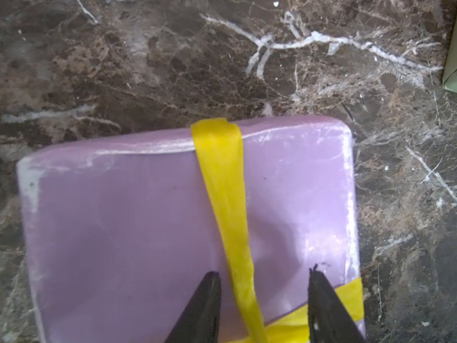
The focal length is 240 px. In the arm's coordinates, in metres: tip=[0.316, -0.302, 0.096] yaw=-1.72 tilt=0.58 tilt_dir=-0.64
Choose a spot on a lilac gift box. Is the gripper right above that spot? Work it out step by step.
Lilac gift box: at (122, 235)
Going straight down, the gripper lands at: (259, 280)
Gap right in the image ≈ -0.050 m
Gap up in the image ≈ 0.022 m
Image right, in the arm's axes = (cos(yaw), sin(yaw)) = (cos(-1.72), sin(-1.72)) = (-0.149, -0.989)
Image up, in the arm's axes = (-sin(yaw), cos(yaw)) = (0.989, -0.149)
Move = gap right × image right + gap up × image up = -0.050 × (-0.149, -0.989) + 0.022 × (0.989, -0.149) = (0.029, 0.046) m
New position = tip + move = (0.316, -0.302) + (0.029, 0.046) = (0.345, -0.256) m
Length of the move = √(0.029² + 0.046²) = 0.054 m
Lined up (within 0.02 m)? 0.054 ≥ 0.02, so no
